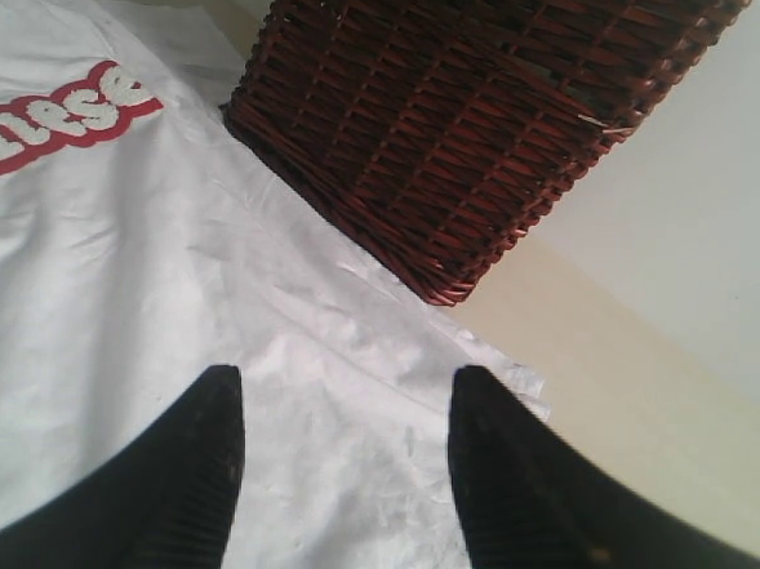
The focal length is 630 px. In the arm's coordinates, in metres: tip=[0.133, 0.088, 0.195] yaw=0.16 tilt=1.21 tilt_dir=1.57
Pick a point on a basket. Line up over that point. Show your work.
Basket: at (431, 92)
Where the gripper would land: below the image
Error right in the image ≈ 0.113 m
Error up in the image ≈ 0.339 m
Image right, in the arm's axes = (cos(yaw), sin(yaw)) = (cos(0.16), sin(0.16)) = (0.987, 0.159)
Image up, in the arm's axes = (-sin(yaw), cos(yaw)) = (-0.159, 0.987)
Move = error right × image right + error up × image up = 0.113 × (0.987, 0.159) + 0.339 × (-0.159, 0.987) = (0.058, 0.353) m
Goal = tip + move = (0.133, 0.088) + (0.058, 0.353) = (0.191, 0.441) m
Distance to move = √(0.058² + 0.353²) = 0.358 m
Lined up before the move (within 0.02 m)? 0.358 ≥ 0.02, so no
